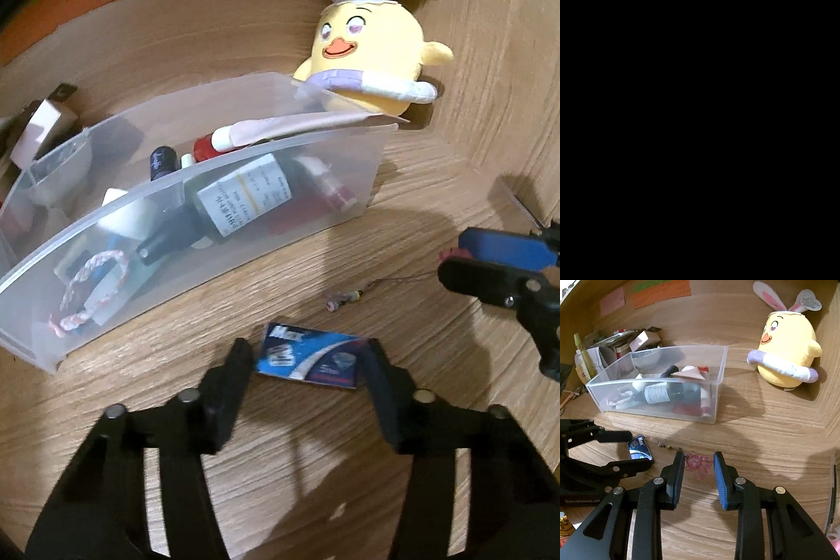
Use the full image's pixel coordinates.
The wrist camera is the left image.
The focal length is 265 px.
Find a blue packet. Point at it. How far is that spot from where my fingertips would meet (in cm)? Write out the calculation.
Where the fingertips would meet: at (306, 347), depth ~ 13.1 cm
Blue packet: at (308, 358), depth ~ 12.0 cm
Forward = object depth - fingertip depth = 12.0 - 13.1 = -1.1 cm
Right of the fingertips ~ 0.1 cm
Down from the fingertips ~ 0.2 cm
Distance = sqrt(forward**2 + right**2 + down**2) = sqrt((-1.1)**2 + 0.1**2 + 0.2**2) = 1.1 cm
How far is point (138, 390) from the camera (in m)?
0.109
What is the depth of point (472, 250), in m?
0.129
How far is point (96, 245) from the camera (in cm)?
8.3
